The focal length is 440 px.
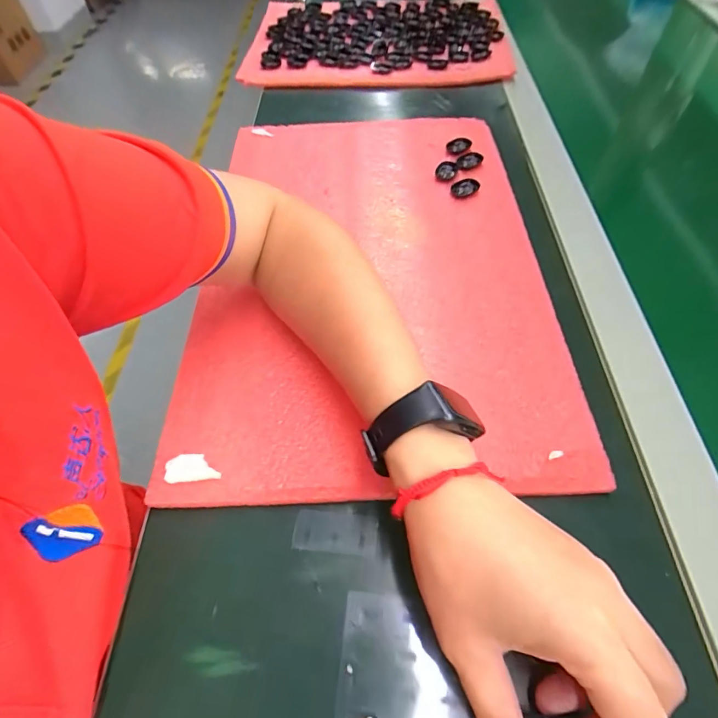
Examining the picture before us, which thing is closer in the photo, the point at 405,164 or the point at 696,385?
the point at 405,164

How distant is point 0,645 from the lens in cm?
17.1

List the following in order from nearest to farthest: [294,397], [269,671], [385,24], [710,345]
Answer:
[269,671]
[294,397]
[385,24]
[710,345]

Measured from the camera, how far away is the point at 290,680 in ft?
0.704

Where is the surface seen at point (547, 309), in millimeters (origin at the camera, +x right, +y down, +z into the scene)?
(142, -37, 329)

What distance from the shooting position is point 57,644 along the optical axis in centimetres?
18.9

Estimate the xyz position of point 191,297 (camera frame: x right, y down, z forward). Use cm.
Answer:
(-11.8, -4.3, 30.7)

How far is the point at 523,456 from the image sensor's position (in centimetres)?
26.3

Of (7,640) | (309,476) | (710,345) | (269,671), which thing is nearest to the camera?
(7,640)

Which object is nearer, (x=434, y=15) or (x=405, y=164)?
(x=405, y=164)

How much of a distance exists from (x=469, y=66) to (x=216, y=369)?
50.9cm

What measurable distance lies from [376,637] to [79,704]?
13.8cm

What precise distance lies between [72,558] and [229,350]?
0.160 m

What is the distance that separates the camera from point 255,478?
26.1 cm

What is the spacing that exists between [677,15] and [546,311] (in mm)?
846

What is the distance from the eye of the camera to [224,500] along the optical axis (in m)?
0.257

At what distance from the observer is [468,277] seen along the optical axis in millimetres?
355

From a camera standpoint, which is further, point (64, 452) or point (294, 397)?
point (294, 397)

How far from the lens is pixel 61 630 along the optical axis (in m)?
0.191

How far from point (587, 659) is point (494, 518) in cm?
5.4

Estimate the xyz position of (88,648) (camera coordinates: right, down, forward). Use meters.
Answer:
(-0.126, 0.134, 0.203)

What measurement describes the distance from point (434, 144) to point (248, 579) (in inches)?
16.19

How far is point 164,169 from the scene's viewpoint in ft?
0.737
